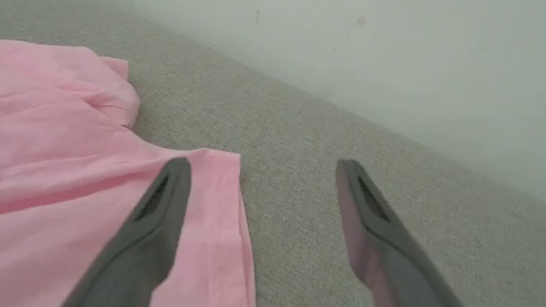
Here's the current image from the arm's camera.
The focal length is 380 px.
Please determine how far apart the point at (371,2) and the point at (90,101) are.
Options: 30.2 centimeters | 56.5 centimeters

30.2 centimeters

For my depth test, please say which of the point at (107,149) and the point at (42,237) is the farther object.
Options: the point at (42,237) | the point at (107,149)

the point at (107,149)

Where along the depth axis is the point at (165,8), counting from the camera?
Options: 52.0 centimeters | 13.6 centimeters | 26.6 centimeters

52.0 centimeters

